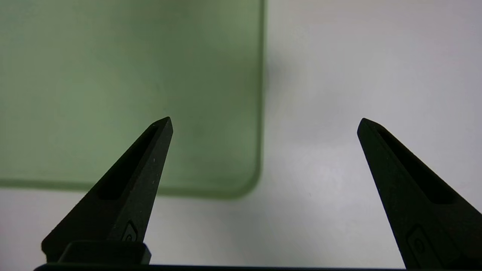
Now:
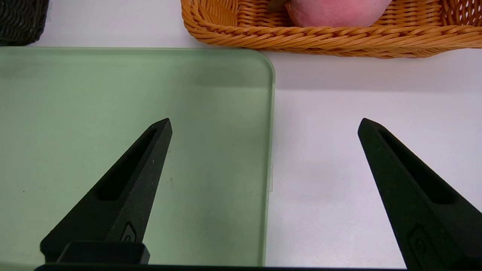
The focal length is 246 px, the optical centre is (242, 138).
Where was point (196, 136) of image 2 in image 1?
[180, 31]
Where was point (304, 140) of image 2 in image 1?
[307, 29]
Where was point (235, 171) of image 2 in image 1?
[228, 71]
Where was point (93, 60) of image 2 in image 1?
out of view
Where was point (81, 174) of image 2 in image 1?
[56, 84]
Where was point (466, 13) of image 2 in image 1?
out of view
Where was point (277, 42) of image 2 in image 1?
out of view
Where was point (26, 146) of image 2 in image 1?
out of view
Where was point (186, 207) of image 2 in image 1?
[179, 113]
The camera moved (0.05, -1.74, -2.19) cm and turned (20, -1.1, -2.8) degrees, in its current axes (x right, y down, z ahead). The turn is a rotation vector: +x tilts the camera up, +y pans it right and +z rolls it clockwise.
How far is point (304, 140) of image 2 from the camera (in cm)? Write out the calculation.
Same point in image 1: (307, 29)
Lens distortion: small
Corrected for the turn = (307, 29) rotated by (-20, 1.1, 2.8) degrees = (309, 124)
Disparity in y = 124 - 140 = -16 px
Pixels from centre = 124 - 138 = -14 px
Depth = (focal length * move down - pixels from centre * move ahead) / disparity = (246 * (-1.74) - (-14) * (-2.19)) / (-16) = (-428.04 - 30.66) / (-16) = -458.7 / (-16) = 28.7 cm
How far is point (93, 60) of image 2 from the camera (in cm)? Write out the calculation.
Same point in image 1: out of view, so can't triangulate
Depth ~ 32.8 cm
